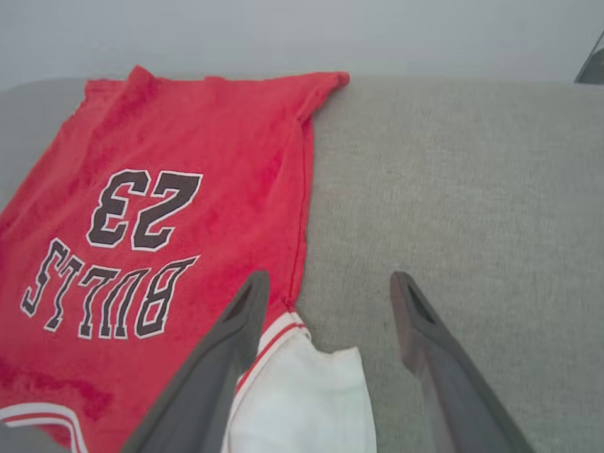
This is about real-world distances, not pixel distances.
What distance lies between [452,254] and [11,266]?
1.275ft

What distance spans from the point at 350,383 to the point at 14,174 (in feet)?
1.400

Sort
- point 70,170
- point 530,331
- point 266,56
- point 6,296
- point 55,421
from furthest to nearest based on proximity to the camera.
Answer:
point 266,56, point 70,170, point 6,296, point 55,421, point 530,331

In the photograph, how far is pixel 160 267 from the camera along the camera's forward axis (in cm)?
26.0

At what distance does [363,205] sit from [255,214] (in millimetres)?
90

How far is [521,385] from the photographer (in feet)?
0.581

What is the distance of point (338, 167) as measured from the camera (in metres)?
0.272

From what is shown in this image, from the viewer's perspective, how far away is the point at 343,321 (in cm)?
21.2

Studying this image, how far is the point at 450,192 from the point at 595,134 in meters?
0.146

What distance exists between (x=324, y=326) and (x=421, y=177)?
0.142 metres

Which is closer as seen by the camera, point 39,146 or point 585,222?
point 585,222

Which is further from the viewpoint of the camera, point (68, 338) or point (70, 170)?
point (70, 170)

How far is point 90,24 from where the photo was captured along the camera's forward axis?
57.3cm

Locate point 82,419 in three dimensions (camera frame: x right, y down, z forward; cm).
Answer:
(-15.2, 13.4, 22.0)

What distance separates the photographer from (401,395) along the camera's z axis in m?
0.188

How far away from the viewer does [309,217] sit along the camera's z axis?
0.253m

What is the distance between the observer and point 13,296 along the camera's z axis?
285 millimetres

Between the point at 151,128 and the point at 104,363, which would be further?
the point at 151,128

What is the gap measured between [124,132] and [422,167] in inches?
12.35

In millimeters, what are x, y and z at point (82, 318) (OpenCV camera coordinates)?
(-172, 72, 255)

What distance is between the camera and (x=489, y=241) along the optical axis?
217mm

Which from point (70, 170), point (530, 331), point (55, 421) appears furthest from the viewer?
point (70, 170)

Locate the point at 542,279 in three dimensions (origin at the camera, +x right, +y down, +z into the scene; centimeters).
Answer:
(16.4, 3.6, 20.0)
